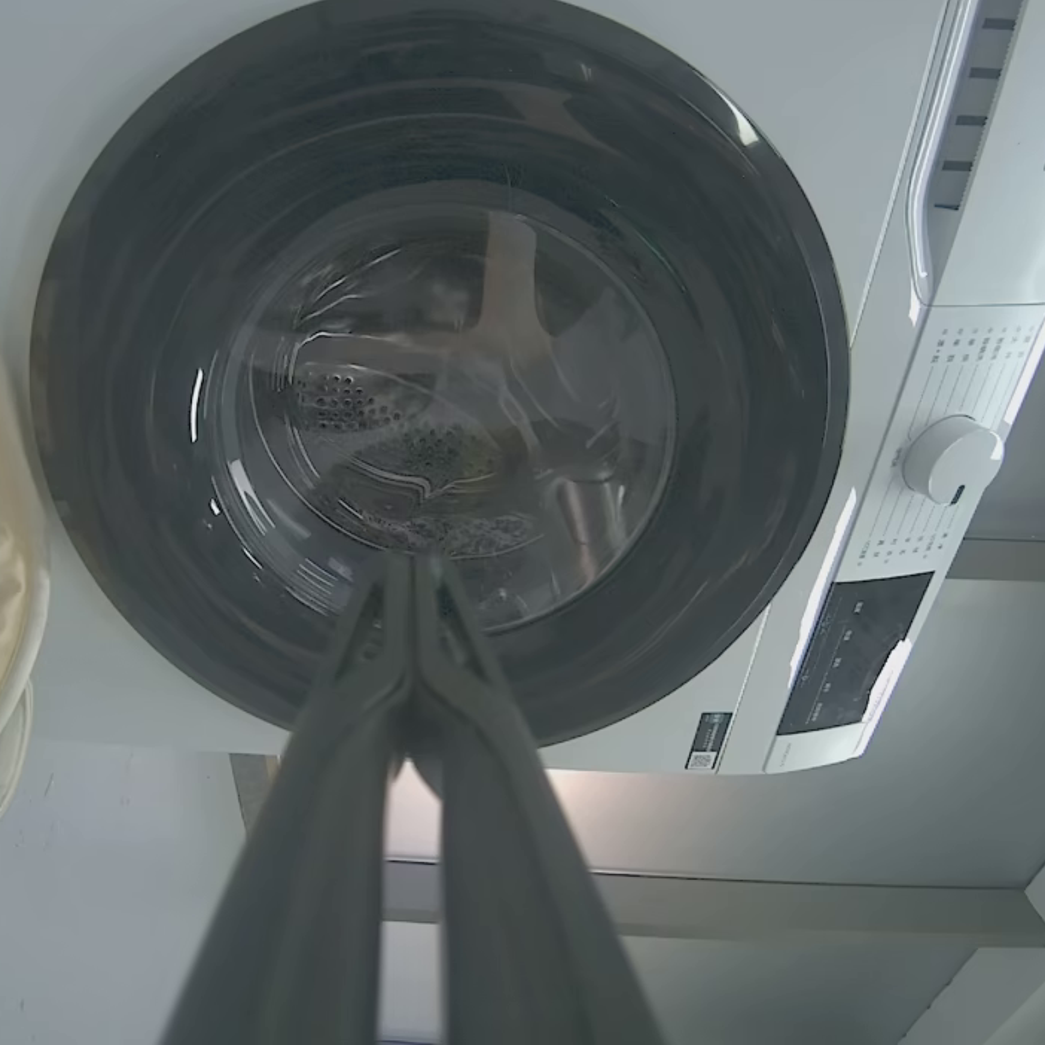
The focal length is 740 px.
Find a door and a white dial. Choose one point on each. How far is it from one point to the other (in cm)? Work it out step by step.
Door: at (134, 270), depth ≈ 40.0 cm
White dial: at (948, 459), depth ≈ 50.0 cm
Offset across the image ≈ 53.0 cm
Depth offset = 50.0 − 40.0 = 10.0 cm
Distance = √(offset across the image² + depth offset²) = √(53.0² + 10.0²) = 53.9 cm
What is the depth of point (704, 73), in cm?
37.5
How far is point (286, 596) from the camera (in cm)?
53.2
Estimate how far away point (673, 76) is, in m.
0.357
